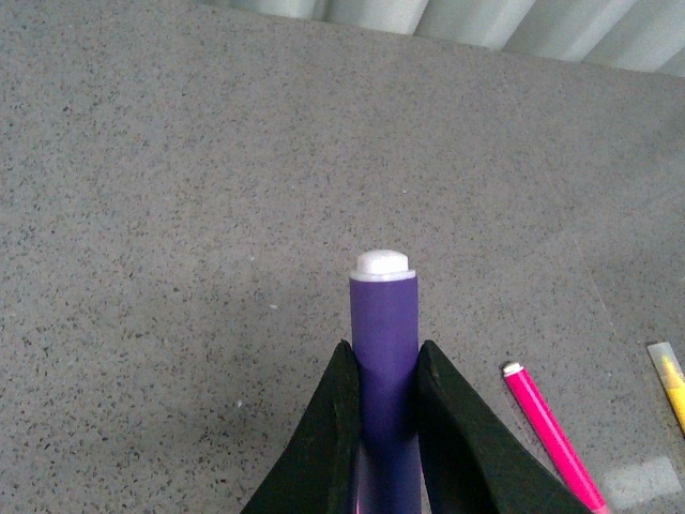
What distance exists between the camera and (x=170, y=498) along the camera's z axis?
216 mm

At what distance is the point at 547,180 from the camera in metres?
0.423

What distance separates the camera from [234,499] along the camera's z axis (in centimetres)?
22.4

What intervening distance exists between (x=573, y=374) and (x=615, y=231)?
6.95 inches

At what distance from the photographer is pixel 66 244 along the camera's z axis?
0.257 meters

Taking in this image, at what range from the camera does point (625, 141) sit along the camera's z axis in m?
0.502

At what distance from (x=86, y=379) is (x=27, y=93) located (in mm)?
211

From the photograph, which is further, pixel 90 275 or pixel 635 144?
pixel 635 144

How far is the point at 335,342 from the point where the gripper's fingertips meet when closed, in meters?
0.182

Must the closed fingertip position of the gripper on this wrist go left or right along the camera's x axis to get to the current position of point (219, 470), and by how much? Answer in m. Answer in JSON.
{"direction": "left", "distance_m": 0.074}

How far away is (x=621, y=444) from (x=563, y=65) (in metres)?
0.457

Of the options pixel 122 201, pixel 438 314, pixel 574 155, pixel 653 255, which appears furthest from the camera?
pixel 574 155

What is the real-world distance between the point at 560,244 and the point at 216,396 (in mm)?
318

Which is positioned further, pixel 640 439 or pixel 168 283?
pixel 640 439

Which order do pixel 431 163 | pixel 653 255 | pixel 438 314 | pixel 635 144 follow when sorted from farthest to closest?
pixel 635 144 > pixel 653 255 > pixel 431 163 > pixel 438 314

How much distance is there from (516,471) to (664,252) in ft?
1.555

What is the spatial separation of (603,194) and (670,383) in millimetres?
196

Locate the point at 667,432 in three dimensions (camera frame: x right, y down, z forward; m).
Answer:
(0.249, 0.129, 0.325)

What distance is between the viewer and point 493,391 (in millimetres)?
297

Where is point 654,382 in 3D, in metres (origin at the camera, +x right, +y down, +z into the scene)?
(0.253, 0.097, 0.343)

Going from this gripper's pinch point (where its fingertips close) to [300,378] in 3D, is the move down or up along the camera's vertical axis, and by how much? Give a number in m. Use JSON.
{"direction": "down", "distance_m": 0.050}

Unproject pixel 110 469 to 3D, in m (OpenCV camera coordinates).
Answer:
(-0.117, 0.104, 0.213)

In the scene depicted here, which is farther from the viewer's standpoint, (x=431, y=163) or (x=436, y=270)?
(x=431, y=163)

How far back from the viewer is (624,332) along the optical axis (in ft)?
1.178

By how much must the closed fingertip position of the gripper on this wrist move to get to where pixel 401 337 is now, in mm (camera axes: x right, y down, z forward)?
(4, -6, -13)

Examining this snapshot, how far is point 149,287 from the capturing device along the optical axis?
261 mm

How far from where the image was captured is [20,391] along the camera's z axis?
0.217m
